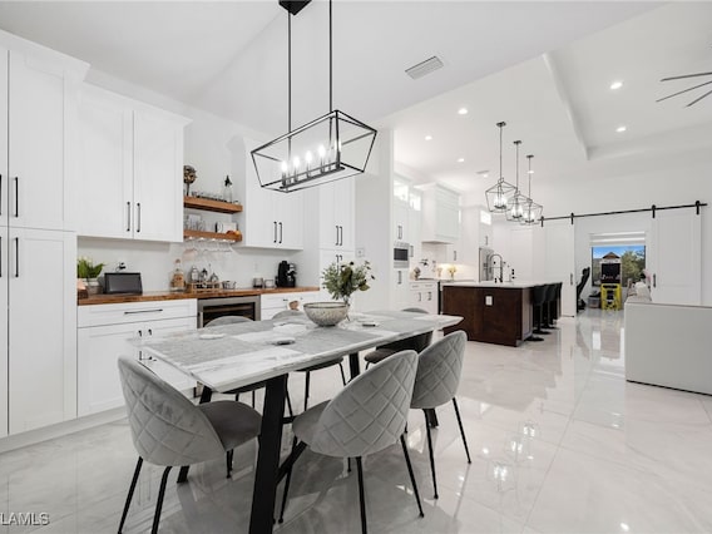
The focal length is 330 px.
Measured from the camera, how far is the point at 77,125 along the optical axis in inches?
99.9

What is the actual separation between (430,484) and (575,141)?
20.0 ft

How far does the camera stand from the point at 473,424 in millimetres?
2466

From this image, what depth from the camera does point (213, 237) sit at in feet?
12.2

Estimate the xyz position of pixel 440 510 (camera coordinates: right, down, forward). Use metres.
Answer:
(0.41, 1.17, 1.59)

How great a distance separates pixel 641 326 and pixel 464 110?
3372 mm

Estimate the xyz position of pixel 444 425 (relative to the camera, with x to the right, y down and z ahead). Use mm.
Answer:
(660, 1179, 2466)

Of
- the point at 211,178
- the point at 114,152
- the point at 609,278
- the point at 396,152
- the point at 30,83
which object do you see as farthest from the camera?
the point at 609,278

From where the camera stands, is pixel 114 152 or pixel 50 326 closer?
pixel 50 326

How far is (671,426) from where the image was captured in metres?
2.39

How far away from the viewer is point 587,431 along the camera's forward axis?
7.63 feet

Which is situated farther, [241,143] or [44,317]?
[241,143]

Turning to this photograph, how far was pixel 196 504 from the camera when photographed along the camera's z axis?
1669 mm

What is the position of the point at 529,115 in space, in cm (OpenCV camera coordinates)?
(250, -217, 473)

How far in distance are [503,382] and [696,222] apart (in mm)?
6629

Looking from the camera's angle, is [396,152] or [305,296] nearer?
[305,296]

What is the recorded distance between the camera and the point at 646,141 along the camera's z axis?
6.23 metres

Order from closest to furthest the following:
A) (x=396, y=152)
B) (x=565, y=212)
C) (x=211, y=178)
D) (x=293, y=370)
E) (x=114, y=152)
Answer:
1. (x=293, y=370)
2. (x=114, y=152)
3. (x=211, y=178)
4. (x=396, y=152)
5. (x=565, y=212)

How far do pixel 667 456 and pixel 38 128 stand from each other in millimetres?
4645

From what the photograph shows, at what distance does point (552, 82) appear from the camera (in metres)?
3.83

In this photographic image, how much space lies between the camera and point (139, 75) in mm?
3225

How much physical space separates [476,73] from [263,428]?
10.3 ft

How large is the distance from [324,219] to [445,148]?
3.12 meters
